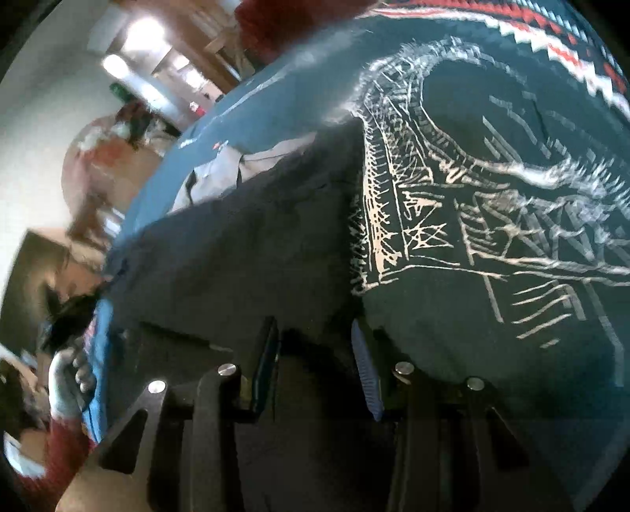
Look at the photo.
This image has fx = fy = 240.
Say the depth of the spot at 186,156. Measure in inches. 21.8 in
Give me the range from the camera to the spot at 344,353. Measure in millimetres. 111 mm
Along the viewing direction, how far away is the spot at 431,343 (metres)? 0.097 m
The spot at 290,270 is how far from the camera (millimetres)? 144 mm
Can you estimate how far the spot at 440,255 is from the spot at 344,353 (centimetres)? 6.9 cm
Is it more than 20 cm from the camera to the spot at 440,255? nope
